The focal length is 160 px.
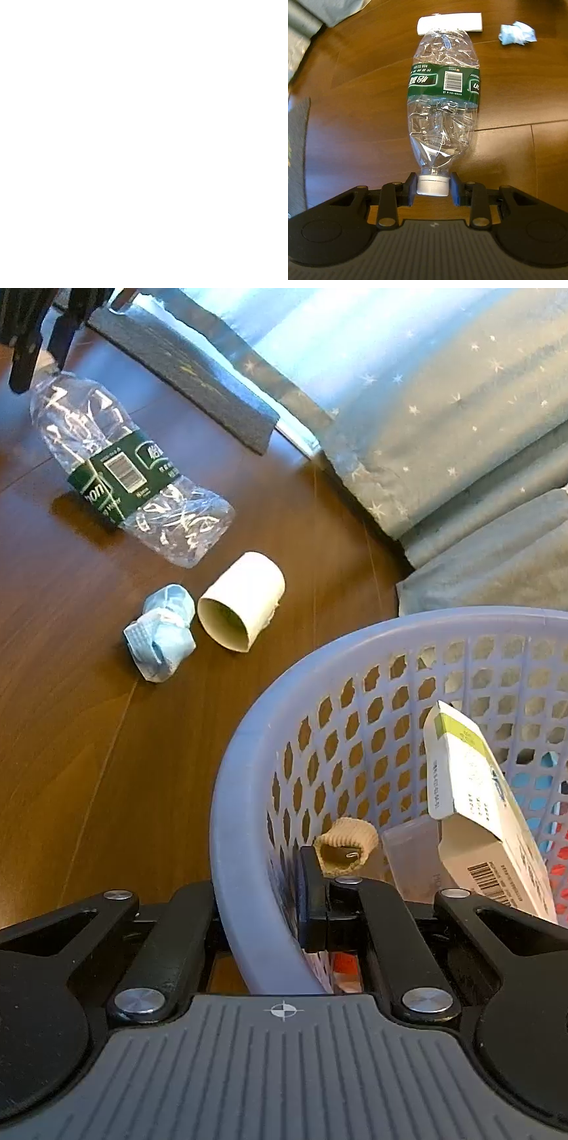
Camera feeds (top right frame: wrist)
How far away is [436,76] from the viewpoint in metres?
0.182

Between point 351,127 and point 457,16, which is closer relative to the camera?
point 457,16

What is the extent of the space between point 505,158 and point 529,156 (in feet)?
0.108

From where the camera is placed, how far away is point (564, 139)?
0.534 ft

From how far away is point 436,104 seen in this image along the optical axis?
7.28 inches

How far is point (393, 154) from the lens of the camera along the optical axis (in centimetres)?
25.3

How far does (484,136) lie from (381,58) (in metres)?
0.259

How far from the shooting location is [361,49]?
340 millimetres

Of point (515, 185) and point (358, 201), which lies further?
point (515, 185)

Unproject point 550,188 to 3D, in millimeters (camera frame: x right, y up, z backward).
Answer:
(157, -64, -162)

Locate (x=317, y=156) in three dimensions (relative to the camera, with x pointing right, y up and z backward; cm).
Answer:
(-27.5, -3.9, -33.8)

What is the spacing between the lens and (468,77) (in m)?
0.181

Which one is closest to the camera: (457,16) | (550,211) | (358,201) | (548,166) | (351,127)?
(550,211)

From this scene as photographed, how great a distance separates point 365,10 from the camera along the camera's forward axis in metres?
0.397

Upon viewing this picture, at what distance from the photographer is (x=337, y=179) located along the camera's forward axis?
29.6cm

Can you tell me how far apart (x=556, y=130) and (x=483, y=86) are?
12.1 centimetres

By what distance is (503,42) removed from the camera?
0.668 feet

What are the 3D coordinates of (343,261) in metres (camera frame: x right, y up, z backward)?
(-0.030, -0.042, -0.039)

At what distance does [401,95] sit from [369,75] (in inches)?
4.16

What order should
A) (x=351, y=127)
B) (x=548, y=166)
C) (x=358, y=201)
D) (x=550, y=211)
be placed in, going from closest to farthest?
1. (x=550, y=211)
2. (x=358, y=201)
3. (x=548, y=166)
4. (x=351, y=127)

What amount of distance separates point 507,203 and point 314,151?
0.429 metres

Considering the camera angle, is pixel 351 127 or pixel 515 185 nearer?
pixel 515 185

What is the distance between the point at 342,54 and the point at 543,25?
1.619 feet
